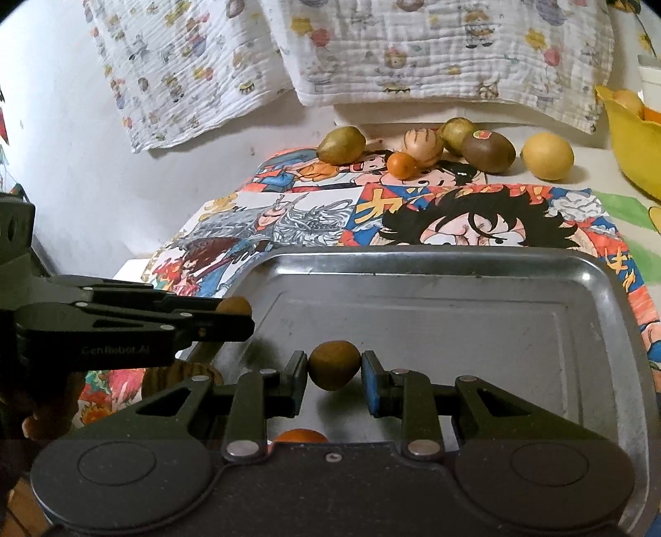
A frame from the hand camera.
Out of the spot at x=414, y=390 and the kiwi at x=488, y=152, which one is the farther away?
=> The kiwi at x=488, y=152.
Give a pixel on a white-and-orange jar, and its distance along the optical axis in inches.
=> No white-and-orange jar visible.
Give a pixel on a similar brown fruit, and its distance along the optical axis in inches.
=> x=334, y=364, 5.5 inches
